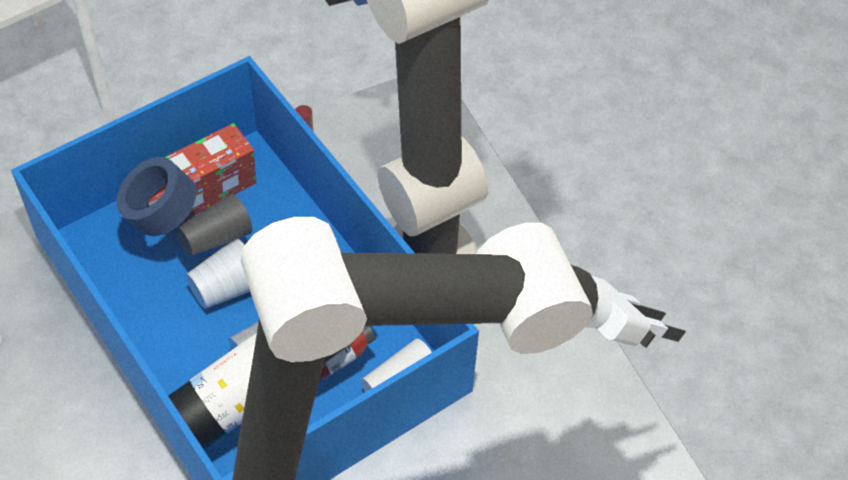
Q: What distance is there between pixel (x=310, y=466) and the cup at pixel (x=215, y=226)?
A: 39 centimeters
Q: Give me the range from the camera to pixel (x=346, y=214).
A: 200 centimeters
Q: If you stretched a string from pixel (x=299, y=353) straight to pixel (x=476, y=30), how long would it be?
A: 245 centimeters
Q: how far away is the cup at pixel (x=215, y=226) from the camera in this shot
A: 193 centimeters
Q: Which sits in front relative to the camera, pixel (x=320, y=179) or pixel (x=299, y=353)?
A: pixel (x=299, y=353)
Q: What's the range from the camera to pixel (x=310, y=466)?
A: 177 centimeters
Q: I need to know which is nearer the camera, pixel (x=476, y=30) or pixel (x=348, y=358).
A: pixel (x=348, y=358)
Q: Is distance camera to pixel (x=218, y=317) smaller than 100 centimeters?
A: no
